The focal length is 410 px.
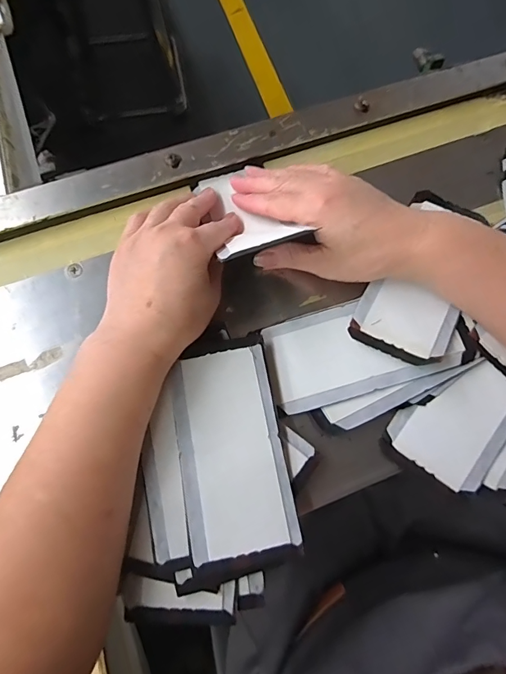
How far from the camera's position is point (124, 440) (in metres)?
0.243

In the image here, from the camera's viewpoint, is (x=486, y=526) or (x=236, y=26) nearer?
(x=486, y=526)

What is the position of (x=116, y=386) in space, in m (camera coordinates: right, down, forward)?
(-0.080, 0.029, 0.242)

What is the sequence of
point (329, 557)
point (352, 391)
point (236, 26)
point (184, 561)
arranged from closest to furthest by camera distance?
point (184, 561) → point (352, 391) → point (329, 557) → point (236, 26)

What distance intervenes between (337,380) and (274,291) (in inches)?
3.46

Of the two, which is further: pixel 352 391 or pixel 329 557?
pixel 329 557

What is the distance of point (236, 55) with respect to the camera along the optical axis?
1618 millimetres

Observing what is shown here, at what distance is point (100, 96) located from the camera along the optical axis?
1.433 metres

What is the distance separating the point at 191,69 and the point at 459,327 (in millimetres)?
1647

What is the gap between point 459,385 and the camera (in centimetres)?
31.3

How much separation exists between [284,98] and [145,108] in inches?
20.30

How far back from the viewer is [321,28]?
1.825 metres

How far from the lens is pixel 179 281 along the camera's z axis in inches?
10.54

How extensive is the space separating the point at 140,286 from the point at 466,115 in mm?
363

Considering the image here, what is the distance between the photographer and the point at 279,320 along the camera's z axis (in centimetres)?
32.9

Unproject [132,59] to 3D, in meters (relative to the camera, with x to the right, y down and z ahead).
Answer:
(-0.396, -0.916, 1.362)

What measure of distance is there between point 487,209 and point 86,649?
1.455 feet

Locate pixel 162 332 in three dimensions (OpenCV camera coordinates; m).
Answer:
(-0.057, -0.003, 0.259)

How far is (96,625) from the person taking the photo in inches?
9.25

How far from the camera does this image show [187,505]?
26.5 centimetres

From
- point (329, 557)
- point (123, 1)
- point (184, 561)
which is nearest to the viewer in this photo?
point (184, 561)

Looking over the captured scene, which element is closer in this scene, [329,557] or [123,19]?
[329,557]

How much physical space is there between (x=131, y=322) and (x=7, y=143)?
17.10 inches
